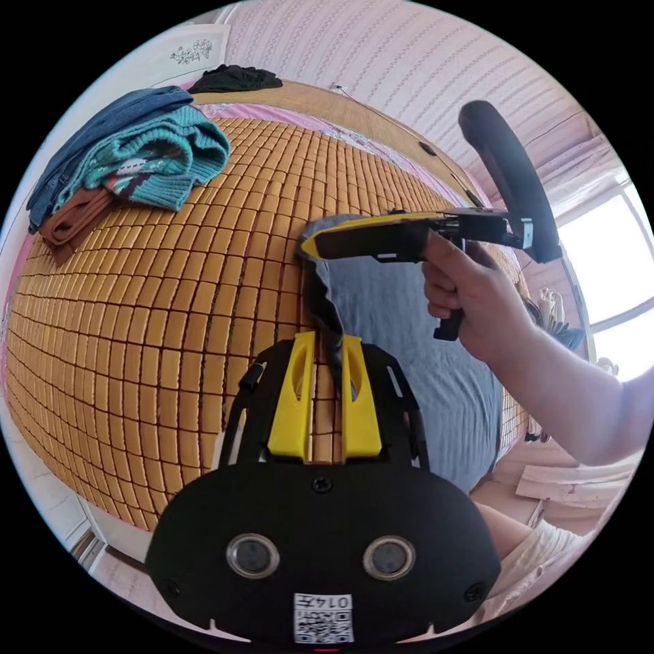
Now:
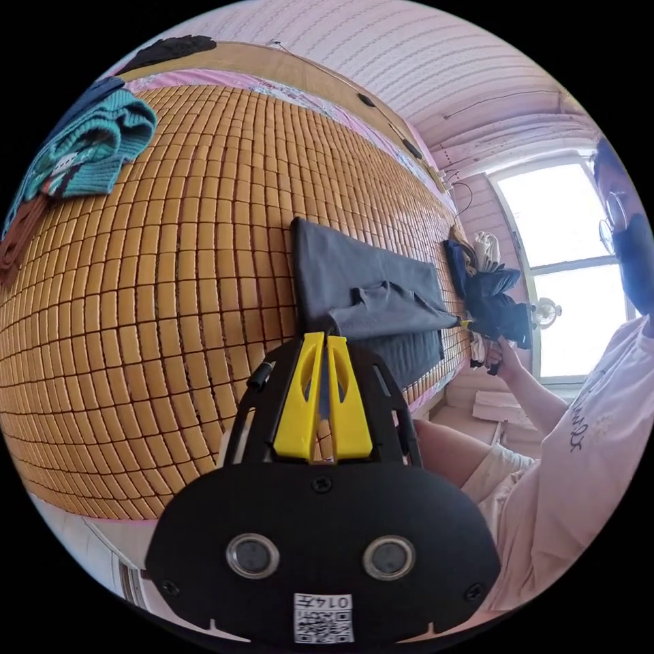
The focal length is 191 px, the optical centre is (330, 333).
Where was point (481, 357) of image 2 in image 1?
[537, 431]
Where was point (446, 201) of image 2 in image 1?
[510, 255]
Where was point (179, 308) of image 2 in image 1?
[230, 346]
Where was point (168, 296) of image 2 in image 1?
[222, 329]
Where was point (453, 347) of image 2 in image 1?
[511, 420]
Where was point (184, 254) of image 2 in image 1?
[246, 290]
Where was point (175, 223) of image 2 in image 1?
[242, 255]
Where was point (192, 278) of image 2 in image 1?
[250, 317]
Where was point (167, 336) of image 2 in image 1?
[212, 370]
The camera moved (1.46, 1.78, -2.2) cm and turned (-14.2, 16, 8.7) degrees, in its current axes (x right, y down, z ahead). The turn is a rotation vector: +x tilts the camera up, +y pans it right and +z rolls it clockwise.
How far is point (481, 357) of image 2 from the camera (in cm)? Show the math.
In image 1: (537, 431)
Lens distortion: too large to triangulate
Depth ≈ 74.6 cm
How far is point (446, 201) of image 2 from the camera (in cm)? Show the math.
In image 1: (510, 255)
Lens distortion: too large to triangulate
Depth ≈ 91.5 cm
